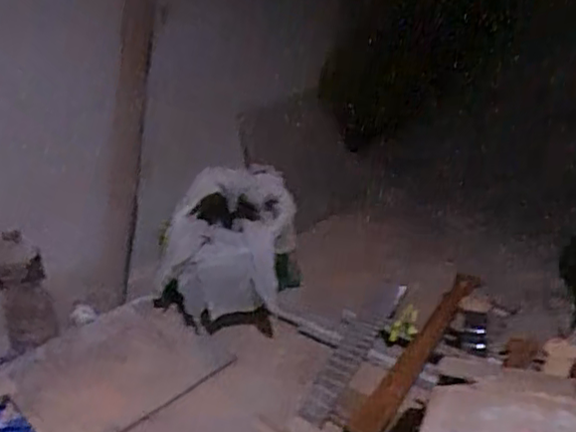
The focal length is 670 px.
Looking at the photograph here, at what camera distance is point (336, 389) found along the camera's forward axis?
4.106ft

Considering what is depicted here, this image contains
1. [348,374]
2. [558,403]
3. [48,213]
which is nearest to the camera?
[558,403]

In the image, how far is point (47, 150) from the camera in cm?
136.8

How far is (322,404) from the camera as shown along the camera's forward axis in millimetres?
1229

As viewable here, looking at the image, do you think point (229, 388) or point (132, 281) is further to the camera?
point (132, 281)

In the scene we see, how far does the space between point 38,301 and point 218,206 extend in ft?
1.388

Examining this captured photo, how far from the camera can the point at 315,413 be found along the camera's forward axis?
1219 millimetres

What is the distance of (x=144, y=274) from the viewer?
4.893 feet

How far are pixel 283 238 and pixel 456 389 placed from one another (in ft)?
2.065

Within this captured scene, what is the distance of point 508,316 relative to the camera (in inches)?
57.73

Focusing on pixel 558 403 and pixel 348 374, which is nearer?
pixel 558 403

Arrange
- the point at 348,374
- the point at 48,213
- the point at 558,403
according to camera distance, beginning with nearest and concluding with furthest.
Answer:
the point at 558,403 < the point at 348,374 < the point at 48,213

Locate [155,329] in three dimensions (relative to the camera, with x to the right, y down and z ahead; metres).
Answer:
(-0.293, 0.252, 1.463)

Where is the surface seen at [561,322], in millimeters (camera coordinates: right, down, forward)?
(600, 233, 1496)

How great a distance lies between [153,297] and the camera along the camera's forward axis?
57.54 inches

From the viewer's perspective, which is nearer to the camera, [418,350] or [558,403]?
[558,403]

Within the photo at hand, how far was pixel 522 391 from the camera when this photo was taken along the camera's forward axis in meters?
0.836

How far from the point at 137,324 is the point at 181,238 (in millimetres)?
223

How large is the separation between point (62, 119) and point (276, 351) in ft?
2.237

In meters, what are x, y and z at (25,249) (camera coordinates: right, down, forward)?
(-0.523, 0.066, 1.304)

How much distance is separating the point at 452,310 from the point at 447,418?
59.8 centimetres

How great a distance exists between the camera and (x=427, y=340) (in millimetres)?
1364

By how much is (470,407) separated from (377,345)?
594 mm
